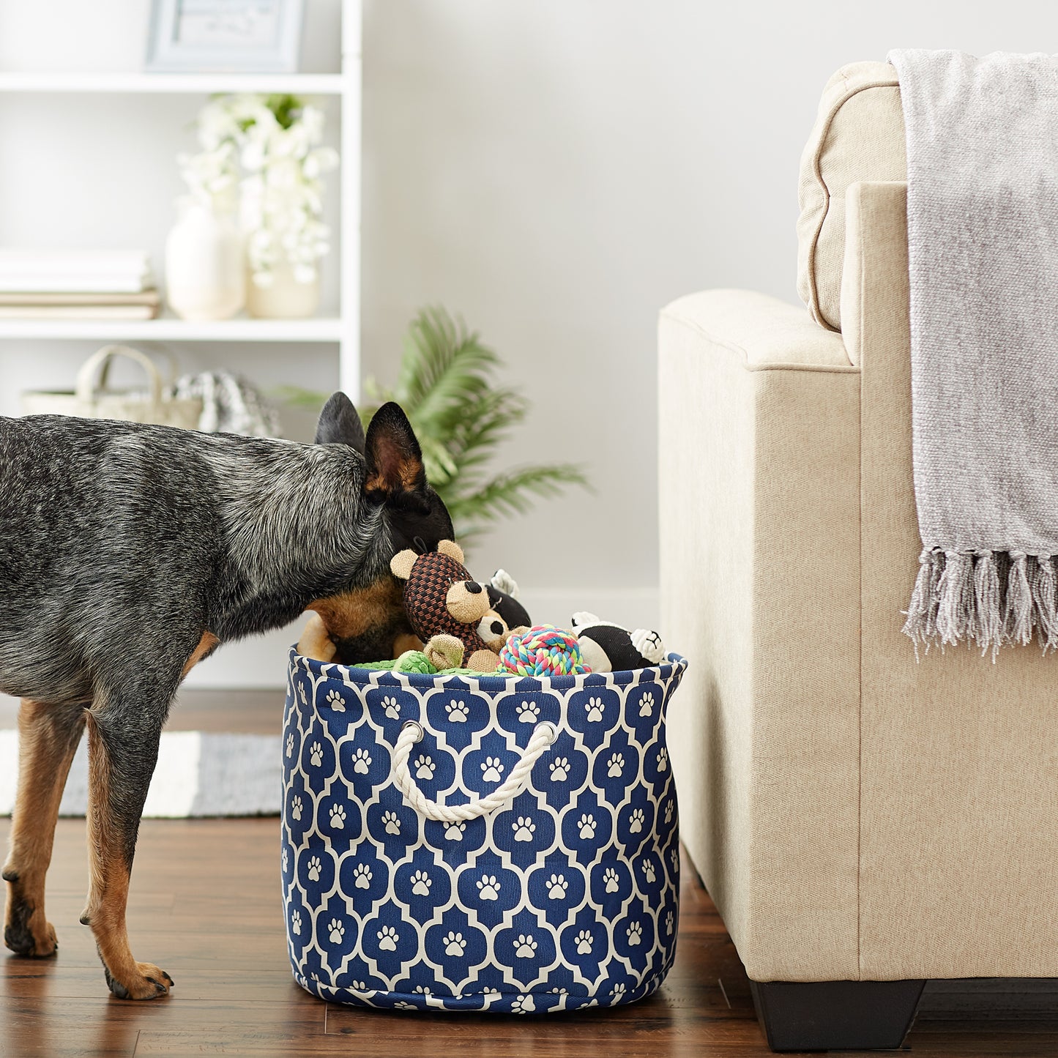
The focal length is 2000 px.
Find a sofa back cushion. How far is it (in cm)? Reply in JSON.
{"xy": [842, 164], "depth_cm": 200.1}
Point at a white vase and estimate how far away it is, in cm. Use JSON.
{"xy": [204, 263], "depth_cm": 342.5}
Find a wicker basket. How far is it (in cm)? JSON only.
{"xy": [116, 400], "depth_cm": 331.7}
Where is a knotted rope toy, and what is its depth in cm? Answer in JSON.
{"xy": [542, 653], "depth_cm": 211.4}
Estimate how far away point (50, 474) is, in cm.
206.7
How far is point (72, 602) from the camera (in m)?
2.05
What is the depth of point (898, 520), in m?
1.95
